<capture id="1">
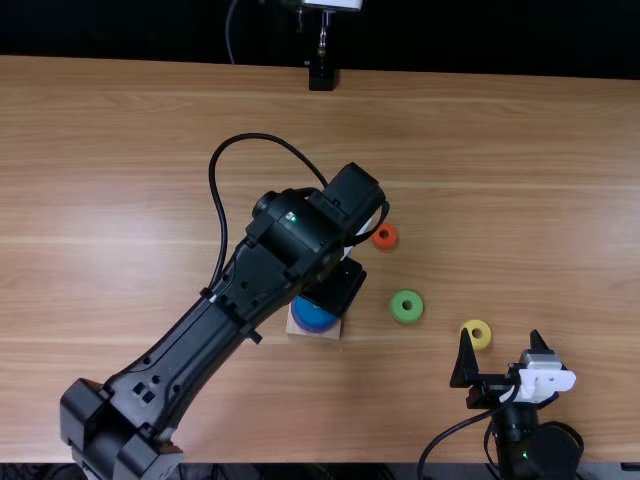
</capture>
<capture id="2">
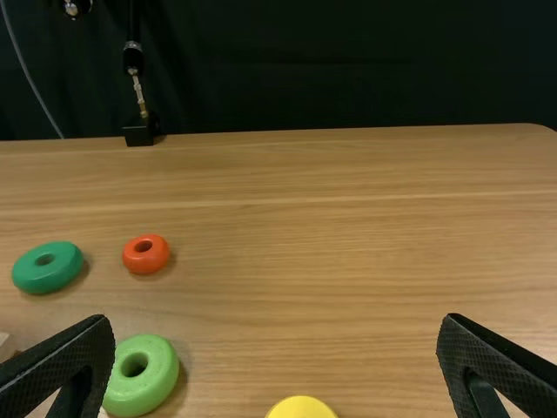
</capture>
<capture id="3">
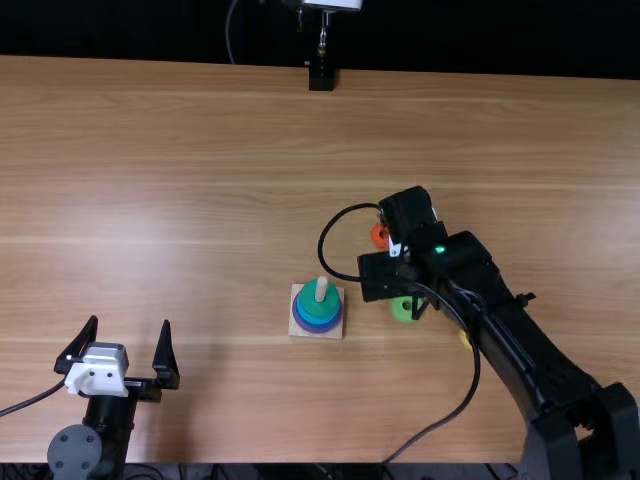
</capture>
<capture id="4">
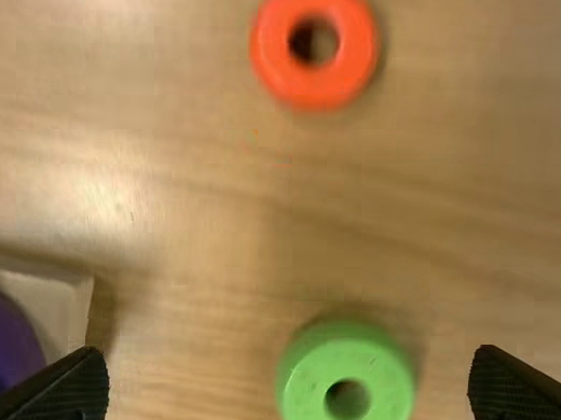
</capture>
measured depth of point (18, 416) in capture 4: 6.6 cm
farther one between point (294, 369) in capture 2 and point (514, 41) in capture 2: point (514, 41) in capture 2
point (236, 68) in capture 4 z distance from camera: 15.4 cm
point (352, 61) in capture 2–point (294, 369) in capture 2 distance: 56.1 cm
